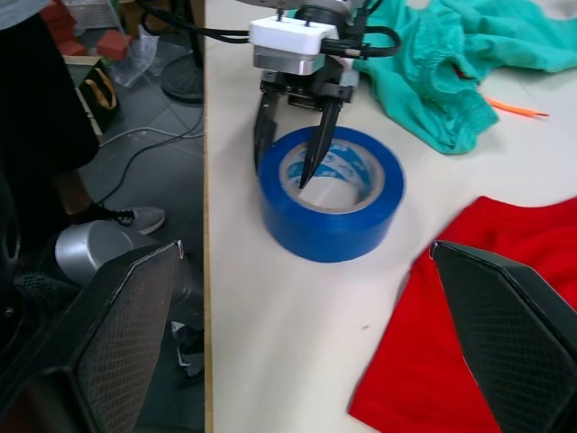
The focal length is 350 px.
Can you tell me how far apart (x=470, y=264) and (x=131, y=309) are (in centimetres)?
7.6

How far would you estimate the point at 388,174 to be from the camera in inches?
10.95

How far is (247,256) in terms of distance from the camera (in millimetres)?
281

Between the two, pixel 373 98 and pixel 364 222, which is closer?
pixel 364 222

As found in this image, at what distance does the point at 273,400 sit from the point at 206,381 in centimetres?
4.5

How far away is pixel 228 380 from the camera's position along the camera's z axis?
228 millimetres

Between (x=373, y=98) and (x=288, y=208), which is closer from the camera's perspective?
(x=288, y=208)

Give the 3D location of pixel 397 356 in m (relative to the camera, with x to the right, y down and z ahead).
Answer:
(0.073, 0.097, 0.237)

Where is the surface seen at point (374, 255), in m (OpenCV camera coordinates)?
(0.069, 0.034, 0.285)

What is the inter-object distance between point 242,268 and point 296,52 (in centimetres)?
15.8

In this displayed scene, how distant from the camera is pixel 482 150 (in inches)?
14.41

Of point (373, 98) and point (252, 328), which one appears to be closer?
point (252, 328)

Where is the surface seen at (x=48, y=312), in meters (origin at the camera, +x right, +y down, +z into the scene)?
(-0.202, 0.084, 0.294)

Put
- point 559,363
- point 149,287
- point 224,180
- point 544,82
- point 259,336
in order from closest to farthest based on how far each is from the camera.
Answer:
point 559,363 → point 149,287 → point 259,336 → point 224,180 → point 544,82

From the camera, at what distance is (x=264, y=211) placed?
28.0cm

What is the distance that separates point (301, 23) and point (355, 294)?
192 millimetres

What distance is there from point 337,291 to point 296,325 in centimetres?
4.1

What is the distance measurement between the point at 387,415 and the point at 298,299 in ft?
0.30

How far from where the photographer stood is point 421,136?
0.37 m

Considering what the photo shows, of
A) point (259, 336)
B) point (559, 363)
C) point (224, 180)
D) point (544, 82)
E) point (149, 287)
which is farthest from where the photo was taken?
point (544, 82)

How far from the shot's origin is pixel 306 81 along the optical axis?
272 mm

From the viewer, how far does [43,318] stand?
285 mm

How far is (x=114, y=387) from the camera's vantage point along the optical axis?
2.47 inches
